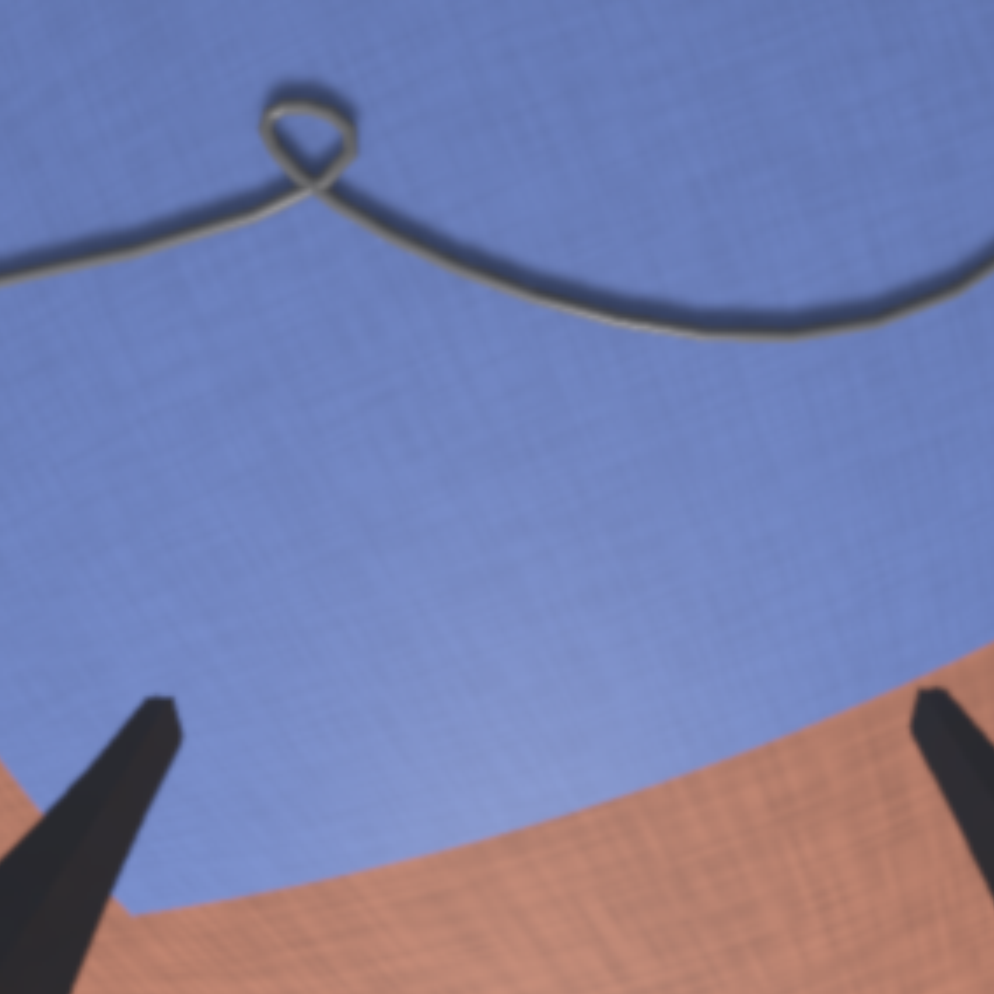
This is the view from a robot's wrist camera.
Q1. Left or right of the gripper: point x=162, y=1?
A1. left

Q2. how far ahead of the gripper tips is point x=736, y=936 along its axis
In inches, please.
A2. 4.0 inches

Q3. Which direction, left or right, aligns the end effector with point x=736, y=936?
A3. right

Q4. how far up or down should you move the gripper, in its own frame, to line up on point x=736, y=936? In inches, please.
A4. down: 7.1 inches

